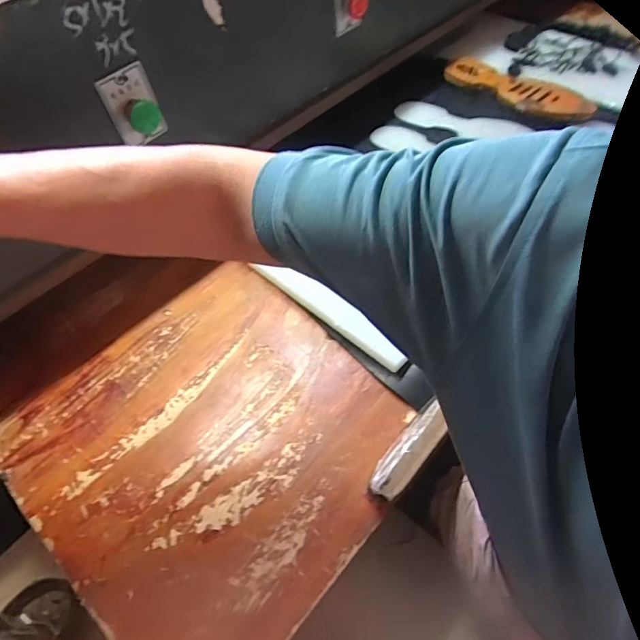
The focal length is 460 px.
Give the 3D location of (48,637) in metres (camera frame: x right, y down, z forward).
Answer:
(-0.335, 0.392, 0.565)

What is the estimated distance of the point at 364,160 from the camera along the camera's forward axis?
29.6 cm

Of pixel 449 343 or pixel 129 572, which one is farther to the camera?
pixel 129 572

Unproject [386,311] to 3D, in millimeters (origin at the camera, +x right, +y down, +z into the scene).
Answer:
(44, -6, 303)

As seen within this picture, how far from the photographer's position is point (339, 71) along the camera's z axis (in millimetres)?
824

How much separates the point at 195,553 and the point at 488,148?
464 millimetres

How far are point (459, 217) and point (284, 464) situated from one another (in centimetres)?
38.0

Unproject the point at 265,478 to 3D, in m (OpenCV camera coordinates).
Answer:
(-0.062, 0.182, 0.525)

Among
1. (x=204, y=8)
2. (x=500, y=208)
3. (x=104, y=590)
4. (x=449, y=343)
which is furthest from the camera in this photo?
(x=204, y=8)

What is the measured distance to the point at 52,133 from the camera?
51.6cm

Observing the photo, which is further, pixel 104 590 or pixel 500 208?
pixel 104 590

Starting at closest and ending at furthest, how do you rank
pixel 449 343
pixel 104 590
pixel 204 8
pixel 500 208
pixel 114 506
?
pixel 500 208 → pixel 449 343 → pixel 104 590 → pixel 114 506 → pixel 204 8

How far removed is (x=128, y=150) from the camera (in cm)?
33.0

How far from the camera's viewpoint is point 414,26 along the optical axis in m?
0.895

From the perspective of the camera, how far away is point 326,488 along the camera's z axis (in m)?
0.518

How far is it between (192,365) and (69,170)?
344 mm

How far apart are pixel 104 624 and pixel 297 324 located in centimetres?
39.5

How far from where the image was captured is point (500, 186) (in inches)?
9.53

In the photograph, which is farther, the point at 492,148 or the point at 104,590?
the point at 104,590

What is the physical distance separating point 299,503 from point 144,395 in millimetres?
245

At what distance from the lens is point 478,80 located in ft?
2.873

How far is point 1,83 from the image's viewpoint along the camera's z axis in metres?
0.462

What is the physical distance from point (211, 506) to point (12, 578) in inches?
15.84
